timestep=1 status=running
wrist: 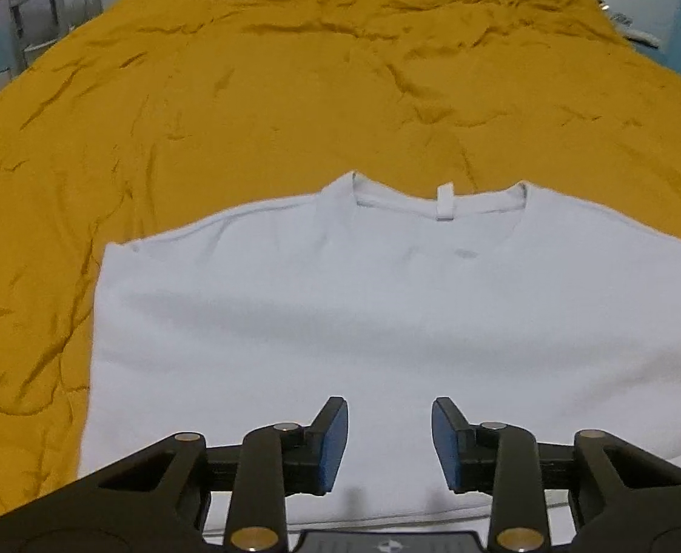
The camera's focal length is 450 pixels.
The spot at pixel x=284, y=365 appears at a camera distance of 0.258 m.
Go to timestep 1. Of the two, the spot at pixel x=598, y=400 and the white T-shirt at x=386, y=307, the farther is the white T-shirt at x=386, y=307.
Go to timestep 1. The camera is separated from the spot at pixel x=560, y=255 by 0.324 m.
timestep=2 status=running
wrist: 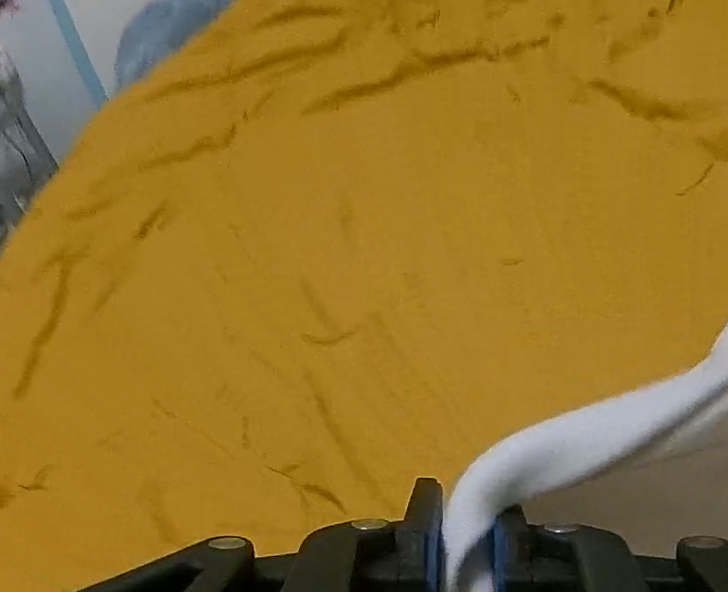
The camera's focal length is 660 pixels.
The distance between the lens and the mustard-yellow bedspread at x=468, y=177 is 0.455 m.
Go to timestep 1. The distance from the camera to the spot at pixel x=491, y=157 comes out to 0.425 m.
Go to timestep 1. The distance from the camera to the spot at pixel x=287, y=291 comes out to 0.301 m.
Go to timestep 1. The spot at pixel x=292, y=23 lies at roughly 0.809 m from the camera.
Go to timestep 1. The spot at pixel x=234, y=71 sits 0.624 m from the camera.
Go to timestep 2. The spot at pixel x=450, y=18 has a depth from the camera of 0.859 m.
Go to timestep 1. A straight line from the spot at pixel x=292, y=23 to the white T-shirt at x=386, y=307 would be 0.752 m long.
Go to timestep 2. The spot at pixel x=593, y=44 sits 0.577 m from the camera.
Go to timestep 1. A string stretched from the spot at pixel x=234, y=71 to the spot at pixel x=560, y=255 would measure 0.537 m.
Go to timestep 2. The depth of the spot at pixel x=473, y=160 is 0.472 m.
